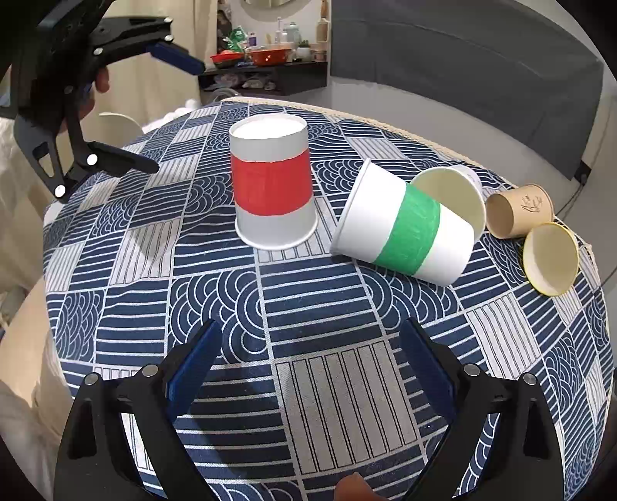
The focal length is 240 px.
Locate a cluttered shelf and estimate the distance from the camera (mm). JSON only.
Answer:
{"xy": [266, 58], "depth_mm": 661}

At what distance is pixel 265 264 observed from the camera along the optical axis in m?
0.179

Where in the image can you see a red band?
(273,185)

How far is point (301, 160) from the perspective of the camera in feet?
0.485

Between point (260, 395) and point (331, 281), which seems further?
point (331, 281)

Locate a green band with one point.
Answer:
(405, 227)

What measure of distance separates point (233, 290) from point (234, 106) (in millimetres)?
510

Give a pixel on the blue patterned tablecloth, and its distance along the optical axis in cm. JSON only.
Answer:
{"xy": [336, 385], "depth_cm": 12.5}

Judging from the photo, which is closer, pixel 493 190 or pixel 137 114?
pixel 493 190

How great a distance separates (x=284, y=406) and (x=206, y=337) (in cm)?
6.3

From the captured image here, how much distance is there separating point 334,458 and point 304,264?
138 mm

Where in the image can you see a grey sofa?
(482, 77)

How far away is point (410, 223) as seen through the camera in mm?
132

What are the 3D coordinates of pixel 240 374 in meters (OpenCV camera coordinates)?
(-0.041, 0.072, 0.127)

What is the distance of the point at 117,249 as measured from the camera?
0.185 m

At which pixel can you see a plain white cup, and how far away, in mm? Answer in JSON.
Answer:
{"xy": [451, 193], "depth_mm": 156}

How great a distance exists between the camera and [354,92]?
86.4 cm

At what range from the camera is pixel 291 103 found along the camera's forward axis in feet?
1.517

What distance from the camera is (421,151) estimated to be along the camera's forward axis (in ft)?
1.058

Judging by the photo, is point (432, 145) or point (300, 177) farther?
point (432, 145)

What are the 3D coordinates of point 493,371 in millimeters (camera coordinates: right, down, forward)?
(139, 86, 120)

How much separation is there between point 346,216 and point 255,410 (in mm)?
127

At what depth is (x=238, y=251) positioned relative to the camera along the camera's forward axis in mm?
187
